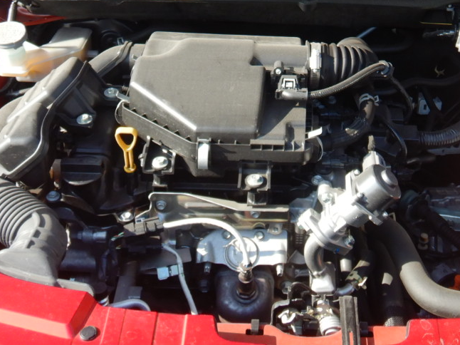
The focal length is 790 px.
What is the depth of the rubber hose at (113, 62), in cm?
116.5
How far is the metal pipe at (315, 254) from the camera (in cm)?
103.0
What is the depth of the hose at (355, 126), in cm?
110.0
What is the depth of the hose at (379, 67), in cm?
113.0
